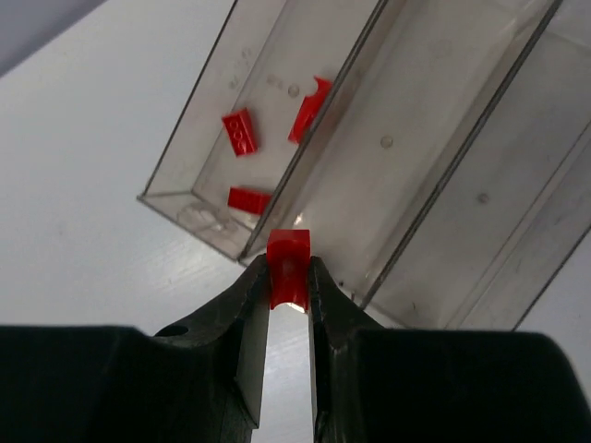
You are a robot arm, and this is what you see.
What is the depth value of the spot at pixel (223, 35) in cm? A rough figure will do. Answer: 21 centimetres.
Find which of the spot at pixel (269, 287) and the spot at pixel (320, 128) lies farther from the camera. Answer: The spot at pixel (320, 128).
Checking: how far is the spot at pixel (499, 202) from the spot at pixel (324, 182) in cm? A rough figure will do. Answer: 12 centimetres.
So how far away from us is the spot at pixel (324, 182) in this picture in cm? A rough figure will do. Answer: 27 centimetres.
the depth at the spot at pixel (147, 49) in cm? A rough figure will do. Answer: 29 centimetres.
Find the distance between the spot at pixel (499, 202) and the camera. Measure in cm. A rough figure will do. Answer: 25 centimetres.
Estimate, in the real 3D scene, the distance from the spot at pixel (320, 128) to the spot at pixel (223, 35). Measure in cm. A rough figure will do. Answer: 9 centimetres.
